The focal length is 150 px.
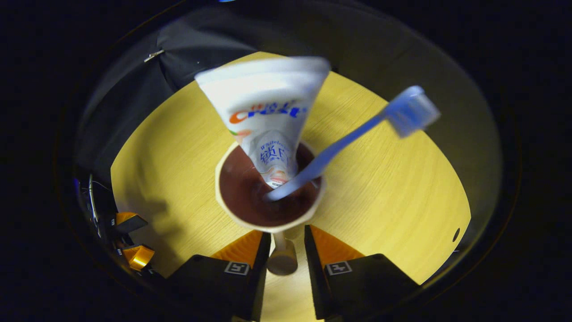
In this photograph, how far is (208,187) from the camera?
0.668 ft

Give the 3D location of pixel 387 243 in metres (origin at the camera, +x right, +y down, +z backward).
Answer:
(0.160, 0.142, -0.151)

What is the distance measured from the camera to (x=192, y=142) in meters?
0.238

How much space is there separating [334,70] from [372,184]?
34.6cm

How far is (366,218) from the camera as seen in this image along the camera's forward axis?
0.175m

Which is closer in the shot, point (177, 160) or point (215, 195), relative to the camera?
point (215, 195)

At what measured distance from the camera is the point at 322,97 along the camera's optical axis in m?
0.268

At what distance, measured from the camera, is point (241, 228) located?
0.588 ft

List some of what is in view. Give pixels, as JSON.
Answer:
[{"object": "toothpaste", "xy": [263, 108]}, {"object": "toothbrush", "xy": [353, 133]}]

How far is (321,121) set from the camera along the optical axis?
0.242 metres

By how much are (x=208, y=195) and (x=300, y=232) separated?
0.154 m

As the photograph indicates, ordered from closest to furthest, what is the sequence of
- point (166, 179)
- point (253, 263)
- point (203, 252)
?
point (253, 263) < point (203, 252) < point (166, 179)

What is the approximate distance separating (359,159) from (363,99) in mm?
175

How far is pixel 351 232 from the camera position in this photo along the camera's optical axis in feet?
0.558

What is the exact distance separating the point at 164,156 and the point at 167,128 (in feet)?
0.324

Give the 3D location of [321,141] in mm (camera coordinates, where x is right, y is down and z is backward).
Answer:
(56, -43, -226)

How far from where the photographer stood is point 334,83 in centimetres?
28.2

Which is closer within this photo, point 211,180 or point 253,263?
point 253,263
